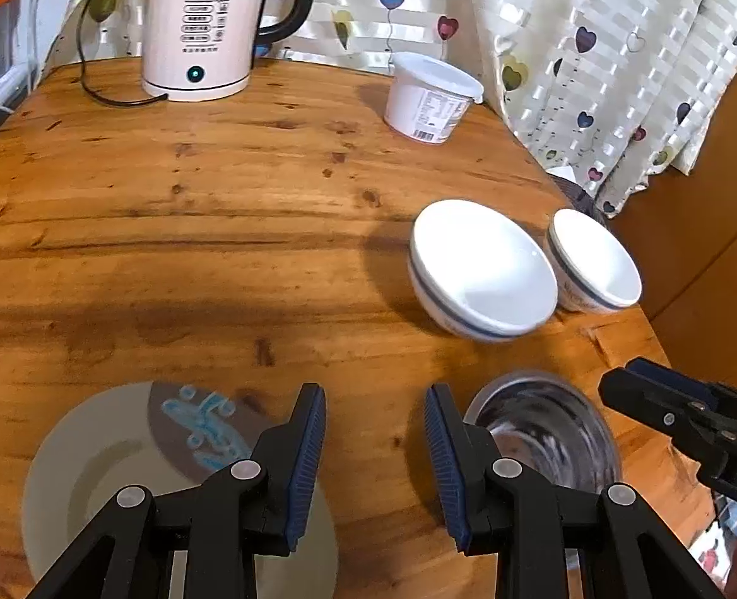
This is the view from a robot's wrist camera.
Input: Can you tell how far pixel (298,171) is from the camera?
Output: 34.5 cm
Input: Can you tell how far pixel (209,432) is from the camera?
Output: 16.4 cm
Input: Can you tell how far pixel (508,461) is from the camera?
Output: 7.8 cm
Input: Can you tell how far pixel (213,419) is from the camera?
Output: 16.6 cm
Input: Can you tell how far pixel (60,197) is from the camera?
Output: 24.6 cm
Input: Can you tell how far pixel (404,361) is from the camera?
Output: 25.6 cm
